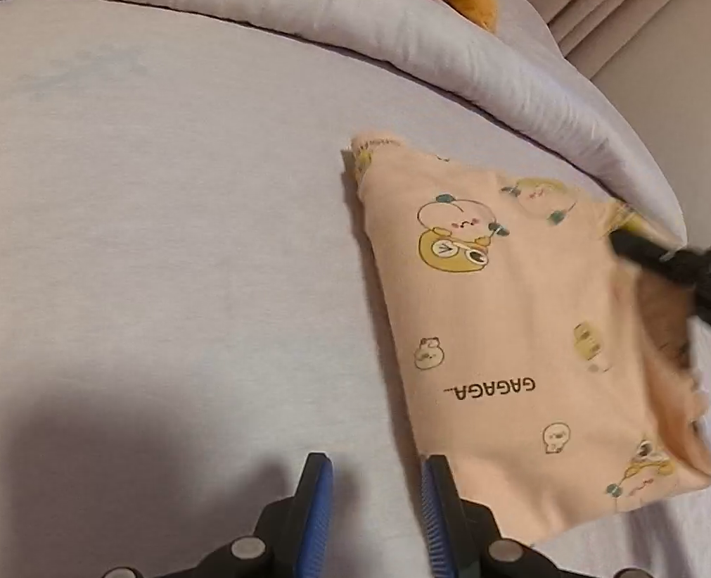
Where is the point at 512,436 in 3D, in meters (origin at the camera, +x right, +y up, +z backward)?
(0.064, -0.058, -0.159)

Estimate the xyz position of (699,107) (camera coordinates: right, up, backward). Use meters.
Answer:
(1.000, 0.607, -0.910)

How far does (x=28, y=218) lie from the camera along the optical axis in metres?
0.142

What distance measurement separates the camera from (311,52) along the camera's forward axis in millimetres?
339

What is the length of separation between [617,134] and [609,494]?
0.542 m

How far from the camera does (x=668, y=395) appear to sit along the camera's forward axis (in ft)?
0.585

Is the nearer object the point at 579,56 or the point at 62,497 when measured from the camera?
the point at 62,497

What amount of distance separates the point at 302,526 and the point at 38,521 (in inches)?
3.52

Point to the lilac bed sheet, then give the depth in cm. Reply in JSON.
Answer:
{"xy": [102, 250], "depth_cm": 15.2}

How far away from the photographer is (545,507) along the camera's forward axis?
0.497 feet

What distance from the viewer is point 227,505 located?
0.123 meters

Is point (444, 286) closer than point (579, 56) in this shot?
Yes

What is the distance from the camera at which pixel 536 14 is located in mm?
894

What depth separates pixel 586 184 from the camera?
0.514m

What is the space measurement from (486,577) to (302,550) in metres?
0.036

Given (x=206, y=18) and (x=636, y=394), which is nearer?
(x=636, y=394)

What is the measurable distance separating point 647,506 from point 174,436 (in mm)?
309

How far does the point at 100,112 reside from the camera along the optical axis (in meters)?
0.197

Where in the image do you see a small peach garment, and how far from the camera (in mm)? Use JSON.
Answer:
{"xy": [517, 348], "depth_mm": 177}
